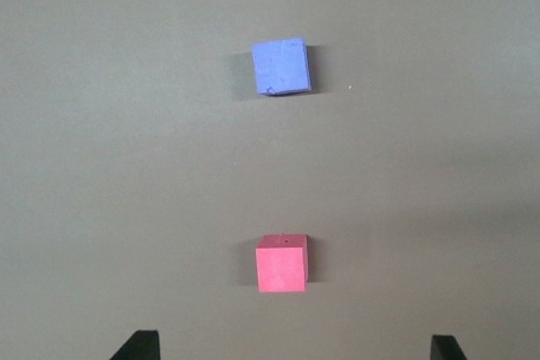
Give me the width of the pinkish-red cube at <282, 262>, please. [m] 0.066 m.
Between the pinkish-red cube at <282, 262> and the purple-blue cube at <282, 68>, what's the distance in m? 0.239 m.
